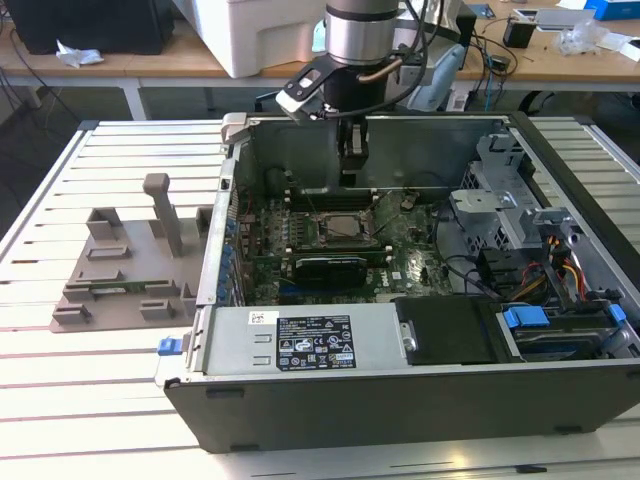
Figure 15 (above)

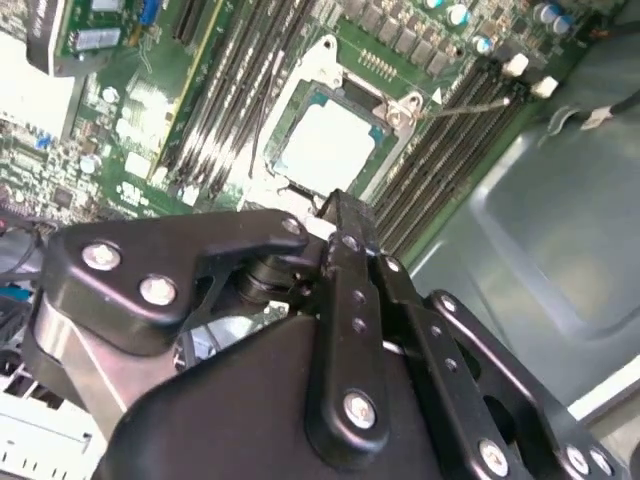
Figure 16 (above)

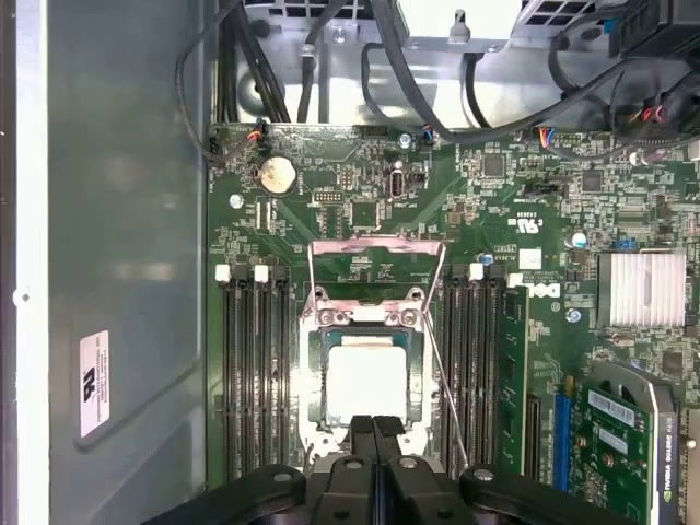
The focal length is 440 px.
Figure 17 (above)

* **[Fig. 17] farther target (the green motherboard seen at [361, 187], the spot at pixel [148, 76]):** green motherboard seen at [361, 187]
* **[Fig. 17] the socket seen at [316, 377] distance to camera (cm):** 24.7
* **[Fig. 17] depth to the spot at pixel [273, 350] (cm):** 24.7
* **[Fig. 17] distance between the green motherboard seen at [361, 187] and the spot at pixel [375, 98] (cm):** 5.5
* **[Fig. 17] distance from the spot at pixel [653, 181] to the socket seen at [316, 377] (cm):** 22.9
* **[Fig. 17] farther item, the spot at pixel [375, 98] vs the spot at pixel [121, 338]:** spot at pixel [375, 98]
